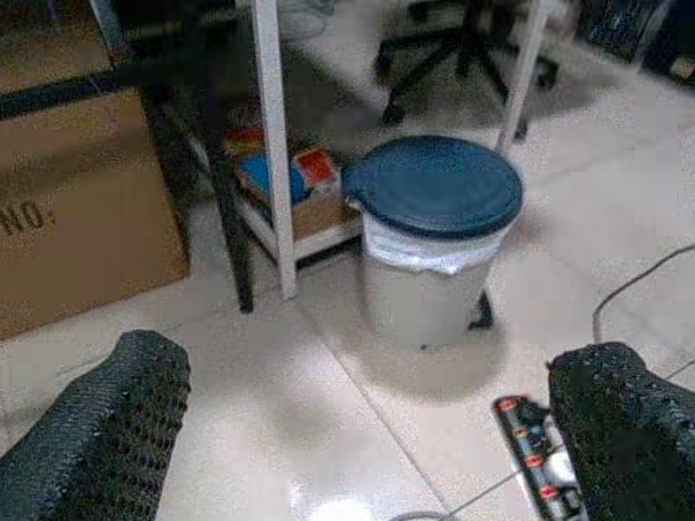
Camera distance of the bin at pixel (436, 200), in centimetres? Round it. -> roughly 77 cm
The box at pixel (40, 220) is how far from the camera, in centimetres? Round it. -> roughly 89 cm
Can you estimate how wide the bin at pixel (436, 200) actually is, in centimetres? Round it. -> roughly 21 cm
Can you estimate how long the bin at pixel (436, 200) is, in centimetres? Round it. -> roughly 36 cm
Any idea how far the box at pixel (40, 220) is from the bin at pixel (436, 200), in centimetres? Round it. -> roughly 64 cm
